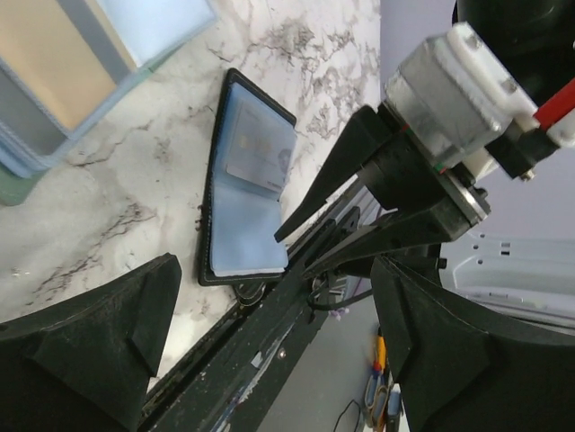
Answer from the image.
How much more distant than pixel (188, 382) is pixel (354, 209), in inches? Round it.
12 inches.
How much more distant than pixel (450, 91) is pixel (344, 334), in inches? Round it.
19 inches.
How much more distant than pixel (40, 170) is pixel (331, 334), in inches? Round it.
15 inches.
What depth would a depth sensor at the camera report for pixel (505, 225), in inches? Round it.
27 inches.
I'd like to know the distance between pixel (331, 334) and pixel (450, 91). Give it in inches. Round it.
19 inches.
